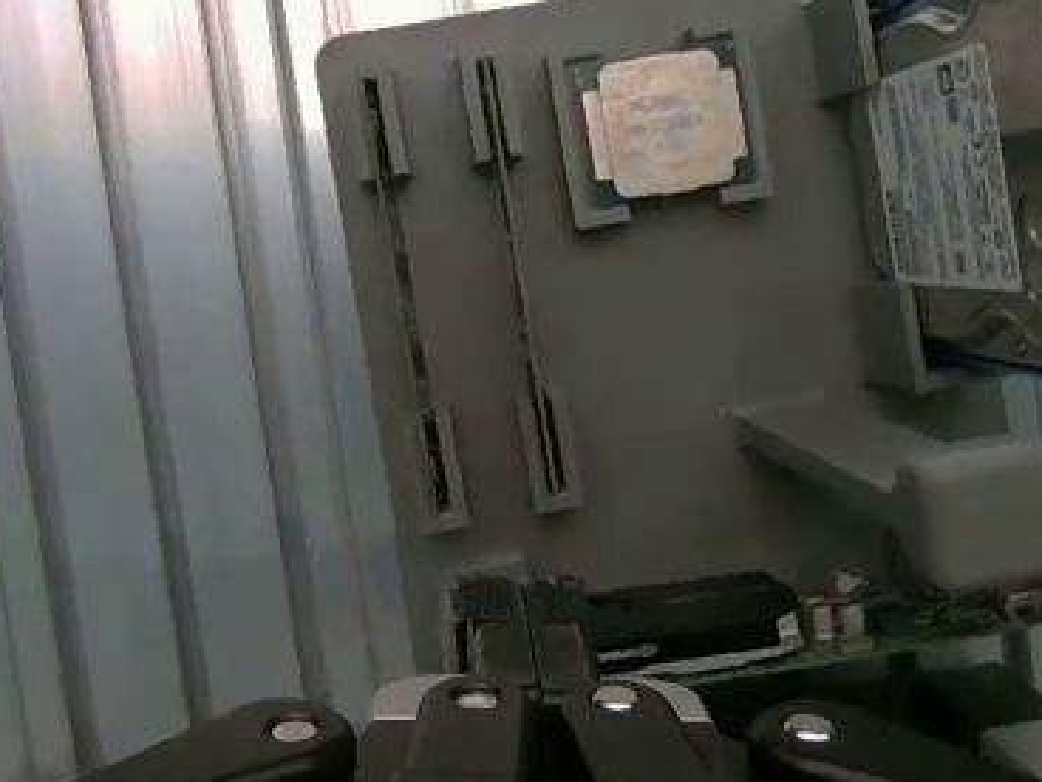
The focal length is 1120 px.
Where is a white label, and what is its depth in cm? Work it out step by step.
Location: (949, 216)
Endpoints: (924, 63), (959, 284)
Size in pixels = √((959 − 924)² + (284 − 63)²) = 224 px
Real size ≈ 6.1 cm
Depth = focal length × real size / size in pixels = 1120 × 6.1 / 224 = 30.5 cm
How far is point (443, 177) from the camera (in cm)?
36.4
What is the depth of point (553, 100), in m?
0.353
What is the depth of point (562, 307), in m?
0.364
